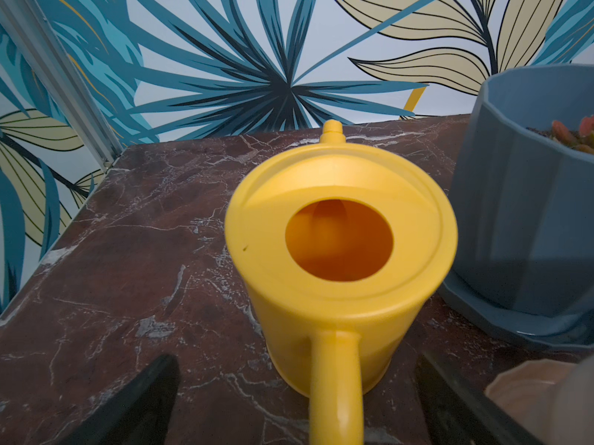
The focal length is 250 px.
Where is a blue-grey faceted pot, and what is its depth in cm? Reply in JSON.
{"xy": [558, 215], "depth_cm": 12.0}
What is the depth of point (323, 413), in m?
0.060
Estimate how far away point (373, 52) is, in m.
0.366
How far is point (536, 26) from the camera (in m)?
0.360
